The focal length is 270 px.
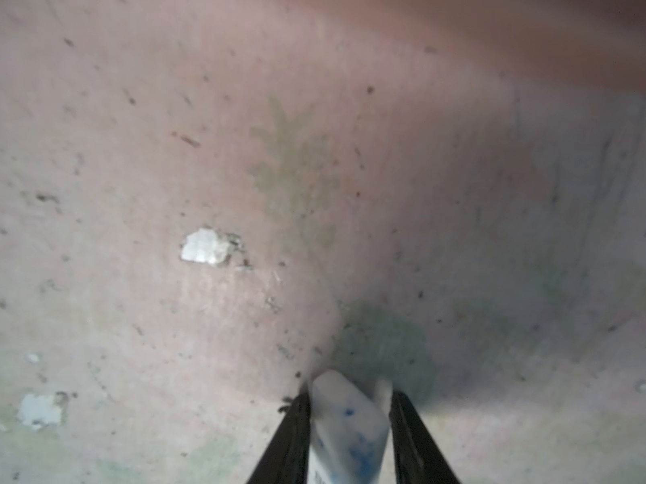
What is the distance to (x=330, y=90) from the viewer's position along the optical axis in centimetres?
6.2

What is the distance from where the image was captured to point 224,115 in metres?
0.066

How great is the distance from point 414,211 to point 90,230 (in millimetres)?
87

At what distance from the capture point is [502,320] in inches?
3.05

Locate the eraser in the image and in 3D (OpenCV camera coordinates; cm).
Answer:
(349, 422), at (0.8, 4.9, 7.8)

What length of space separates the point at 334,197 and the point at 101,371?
95 millimetres

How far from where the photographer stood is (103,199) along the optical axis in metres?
0.075

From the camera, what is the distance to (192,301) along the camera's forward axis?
0.083 metres

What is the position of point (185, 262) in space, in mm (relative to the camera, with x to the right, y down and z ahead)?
(-38, 6, 79)

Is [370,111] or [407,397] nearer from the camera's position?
[370,111]

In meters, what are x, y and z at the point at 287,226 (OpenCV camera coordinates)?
(-0.009, -0.004, 0.073)

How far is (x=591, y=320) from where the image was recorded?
7.5 cm

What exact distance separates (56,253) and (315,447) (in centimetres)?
9.3

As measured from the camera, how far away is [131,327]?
8.9 cm

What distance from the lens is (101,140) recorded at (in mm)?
70

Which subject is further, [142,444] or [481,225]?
[142,444]

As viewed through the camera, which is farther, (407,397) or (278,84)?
(407,397)

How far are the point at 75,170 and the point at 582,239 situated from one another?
13.2 cm
